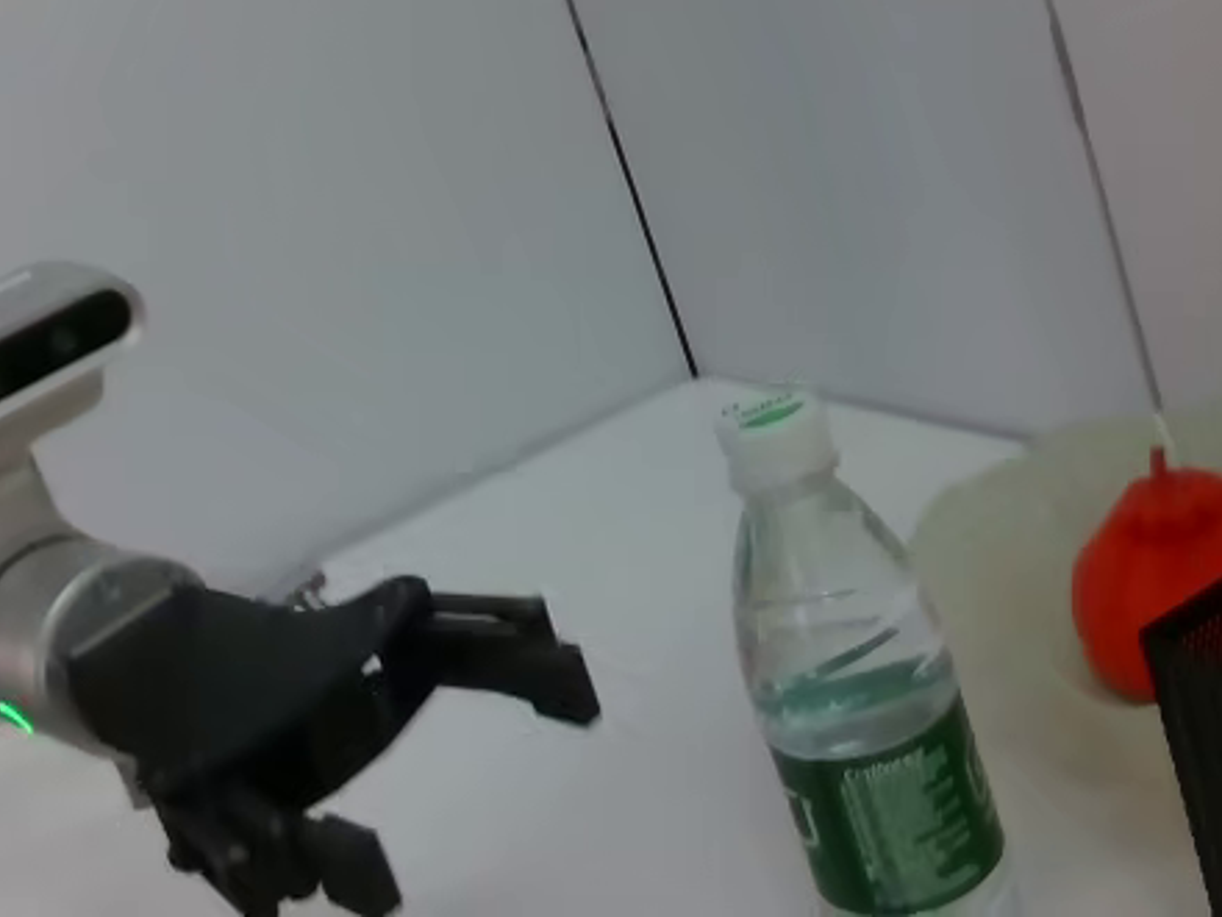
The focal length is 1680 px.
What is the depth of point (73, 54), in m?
0.919
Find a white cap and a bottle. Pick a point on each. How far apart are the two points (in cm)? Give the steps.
White cap: pixel (773, 437), depth ~ 47.0 cm
Bottle: pixel (842, 646), depth ~ 47.2 cm
Offset in the image plane ~ 6.2 cm
Depth offset = 47.2 - 47.0 = 0.2 cm
Total distance = sqrt(offset in the image plane**2 + depth offset**2) = sqrt(6.2**2 + 0.2**2) = 6.2 cm
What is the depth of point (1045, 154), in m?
0.750
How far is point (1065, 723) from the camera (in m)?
0.596
